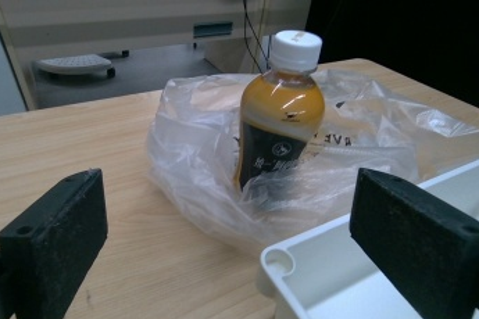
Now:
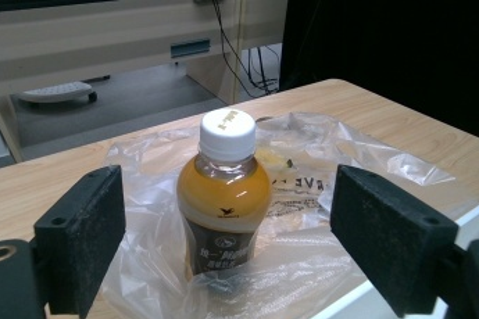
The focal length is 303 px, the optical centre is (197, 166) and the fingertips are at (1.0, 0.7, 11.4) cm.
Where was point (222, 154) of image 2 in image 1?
[291, 63]
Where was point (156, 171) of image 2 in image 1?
[203, 110]
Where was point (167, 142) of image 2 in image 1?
[214, 86]
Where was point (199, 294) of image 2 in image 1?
[258, 189]
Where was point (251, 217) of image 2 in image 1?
[308, 127]
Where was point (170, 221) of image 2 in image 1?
[225, 141]
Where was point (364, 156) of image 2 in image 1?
[393, 114]
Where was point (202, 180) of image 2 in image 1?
[269, 89]
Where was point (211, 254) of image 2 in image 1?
[265, 163]
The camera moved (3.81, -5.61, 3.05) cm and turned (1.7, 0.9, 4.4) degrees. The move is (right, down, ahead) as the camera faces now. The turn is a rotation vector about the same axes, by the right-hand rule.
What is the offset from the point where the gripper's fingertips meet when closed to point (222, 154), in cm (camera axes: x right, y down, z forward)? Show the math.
In image 1: (291, 63)
Lens distortion: small
Without the rotation = (291, 63) rotated by (-1.7, -0.9, -4.4) degrees = (277, 67)
Disparity in y = 67 - 154 = -87 px
Pixels from centre = 67 - 166 = -99 px
Depth = (focal length × move down - pixels from centre × move ahead) / disparity = (303 × (-5.61) - (-99) × 3.05) / (-87) = (-1699.83 - (-301.95)) / (-87) = -1397.88 / (-87) = 16.1 cm
Right of the camera = (x - centre x) × depth / focal length = (222 - 197) × 16.1 / 303 = 1.3 cm
Down from the camera = (y - centre y) × depth / focal length = (154 - 166) × 16.1 / 303 = -0.6 cm
From the fingertips = (right, down, depth) - fingertips = (1.3, -0.6, 16.1) - (1.0, 0.7, 11.4) = (0.3, -1.3, 4.7) cm
Between the fingers? no
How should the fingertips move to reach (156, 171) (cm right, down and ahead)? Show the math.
In image 1: (203, 110)
Lens distortion: small
Without the rotation = (203, 110) rotated by (-1.7, -0.9, -4.4) degrees = (194, 119)
Disparity in y = 119 - 171 = -52 px
Pixels from centre = 119 - 166 = -47 px
Depth = (focal length × move down - pixels from centre × move ahead) / disparity = (303 × (-5.61) - (-47) × 3.05) / (-52) = (-1699.83 - (-143.35)) / (-52) = -1556.48 / (-52) = 29.9 cm
Right of the camera = (x - centre x) × depth / focal length = (156 - 197) × 29.9 / 303 = -4.0 cm
Down from the camera = (y - centre y) × depth / focal length = (171 - 166) × 29.9 / 303 = 0.5 cm
From the fingertips = (right, down, depth) - fingertips = (-4.0, 0.5, 29.9) - (1.0, 0.7, 11.4) = (-5.0, -0.2, 18.5) cm
Between the fingers? no
